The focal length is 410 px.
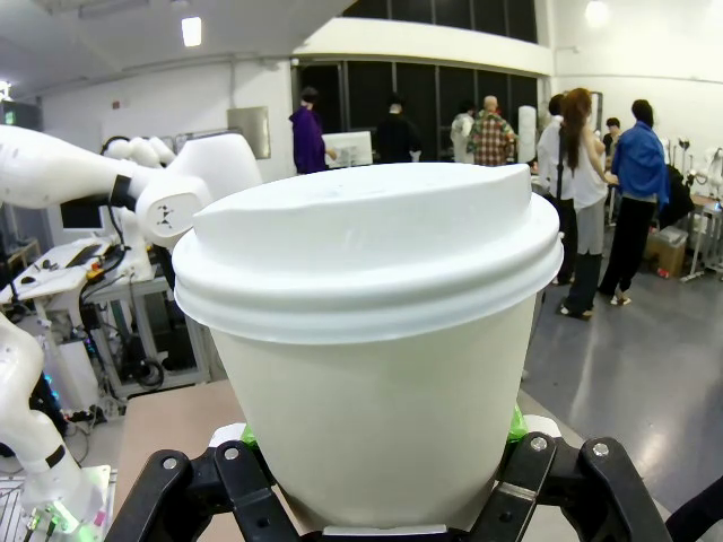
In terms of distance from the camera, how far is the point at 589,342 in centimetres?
249.6

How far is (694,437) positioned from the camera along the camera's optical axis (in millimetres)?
1512

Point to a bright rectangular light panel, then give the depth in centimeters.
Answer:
(192, 31), 347.9 centimeters

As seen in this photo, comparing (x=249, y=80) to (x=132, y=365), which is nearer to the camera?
(x=132, y=365)

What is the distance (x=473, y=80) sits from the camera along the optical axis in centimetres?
664.7

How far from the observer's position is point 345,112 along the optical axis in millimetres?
6332

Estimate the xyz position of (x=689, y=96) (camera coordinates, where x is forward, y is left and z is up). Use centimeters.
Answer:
(393.3, -451.5, 252.3)

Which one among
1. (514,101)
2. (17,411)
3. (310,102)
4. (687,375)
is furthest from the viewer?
(514,101)

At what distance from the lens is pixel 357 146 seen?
491.3 cm

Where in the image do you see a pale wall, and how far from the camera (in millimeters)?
(170, 96), 5344 millimeters

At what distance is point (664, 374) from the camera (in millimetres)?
2042

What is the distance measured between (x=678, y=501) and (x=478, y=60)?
7161 mm

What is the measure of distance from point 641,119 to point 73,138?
7.120 metres

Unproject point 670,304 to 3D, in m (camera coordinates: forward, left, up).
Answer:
(2.886, -2.700, -0.217)

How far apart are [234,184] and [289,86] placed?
6.243 metres

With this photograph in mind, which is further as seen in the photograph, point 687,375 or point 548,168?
point 548,168

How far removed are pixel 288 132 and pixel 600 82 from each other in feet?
17.504

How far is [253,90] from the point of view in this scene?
5.760m

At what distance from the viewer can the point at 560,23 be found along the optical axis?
596.9 centimetres
